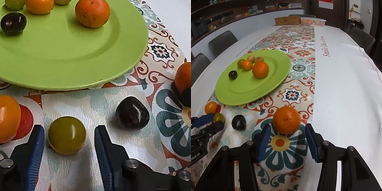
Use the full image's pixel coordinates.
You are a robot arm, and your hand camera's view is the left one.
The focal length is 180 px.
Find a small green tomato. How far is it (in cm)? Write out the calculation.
Position in the image: (67, 135)
Edges: (47, 135), (86, 135)
Size in the image = 86 - 47 = 39 px
Real size: about 2.6 cm
Distance from the camera = focal length * real size / size in the image = 180 * 2.6 / 39 = 12.0 cm
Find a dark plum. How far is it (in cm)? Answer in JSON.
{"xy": [132, 113], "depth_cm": 13.0}
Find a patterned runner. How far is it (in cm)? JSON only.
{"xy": [71, 178], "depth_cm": 11.9}
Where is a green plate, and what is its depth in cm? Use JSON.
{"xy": [59, 61], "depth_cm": 16.7}
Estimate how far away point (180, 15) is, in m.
0.27
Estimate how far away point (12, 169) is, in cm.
7.5
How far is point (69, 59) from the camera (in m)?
0.17
